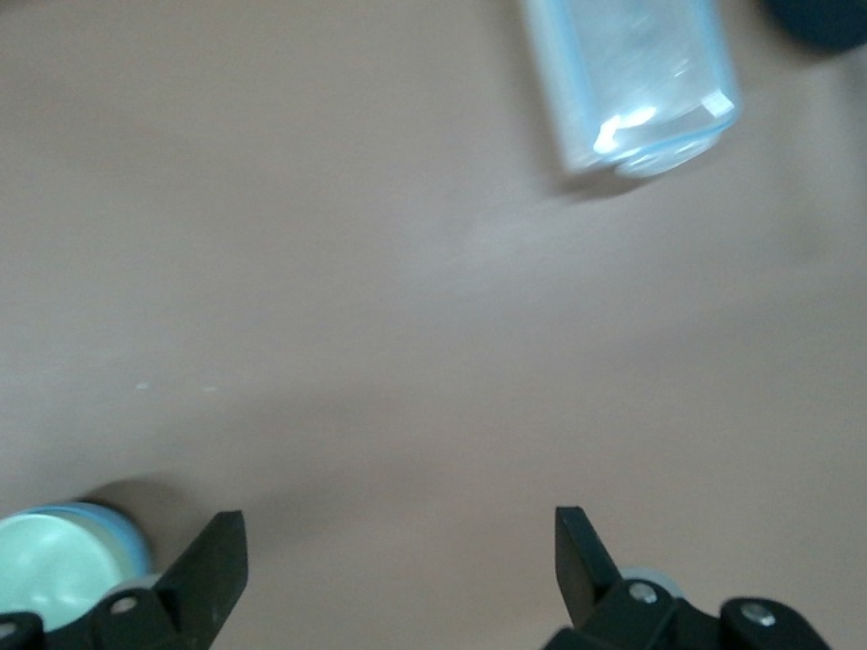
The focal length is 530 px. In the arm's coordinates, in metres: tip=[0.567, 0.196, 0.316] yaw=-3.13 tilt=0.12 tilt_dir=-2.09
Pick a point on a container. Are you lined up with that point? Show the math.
Container: at (630, 81)
Spot straight below the gripper: (401, 387)
Offset right in the image ≈ 0.197 m
Offset up in the image ≈ 0.260 m
Image right, in the arm's axes = (cos(yaw), sin(yaw)) = (cos(-3.13), sin(-3.13)) = (-1.000, -0.012)
Image up, in the arm's axes = (-sin(yaw), cos(yaw)) = (0.012, -1.000)
Move = offset right × image right + offset up × image up = 0.197 × (-1.000, -0.012) + 0.260 × (0.012, -1.000) = (-0.194, -0.262) m
New position = tip + move = (0.567, 0.196) + (-0.194, -0.262) = (0.373, -0.066) m
Distance to move = √((-0.194)² + (-0.262)²) = 0.326 m
Lined up (within 0.02 m)? 0.326 ≥ 0.02, so no
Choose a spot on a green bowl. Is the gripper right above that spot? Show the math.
Green bowl: at (48, 569)
Spot straight below the gripper: (401, 387)
Offset right in the image ≈ -0.278 m
Offset up in the image ≈ -0.128 m
Image right, in the arm's axes = (cos(yaw), sin(yaw)) = (cos(-3.13), sin(-3.13)) = (-1.000, -0.012)
Image up, in the arm's axes = (-sin(yaw), cos(yaw)) = (0.012, -1.000)
Move = offset right × image right + offset up × image up = -0.278 × (-1.000, -0.012) + (-0.128) × (0.012, -1.000) = (0.276, 0.131) m
New position = tip + move = (0.567, 0.196) + (0.276, 0.131) = (0.843, 0.327) m
Distance to move = √(0.276² + 0.131²) = 0.306 m
Lined up (within 0.02 m)? 0.306 ≥ 0.02, so no
